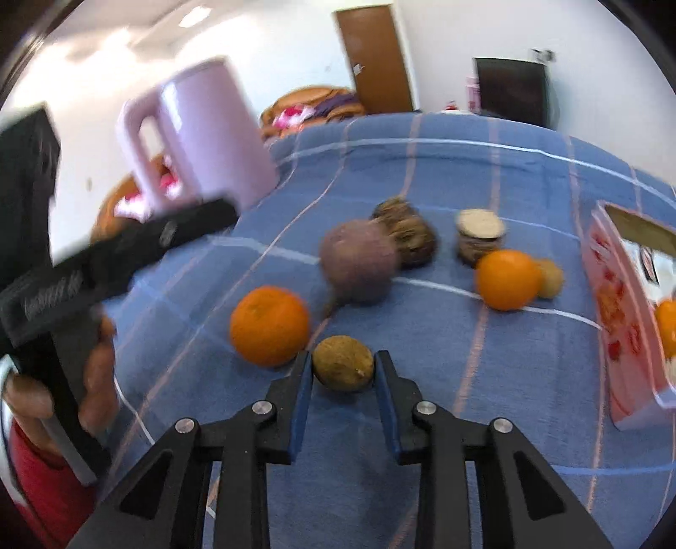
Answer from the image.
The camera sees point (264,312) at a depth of five inches.
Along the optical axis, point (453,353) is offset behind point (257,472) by three inches.
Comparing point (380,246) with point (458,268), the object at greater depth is point (458,268).
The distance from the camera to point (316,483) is four inches.
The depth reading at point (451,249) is seven inches.
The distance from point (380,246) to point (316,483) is five inches.
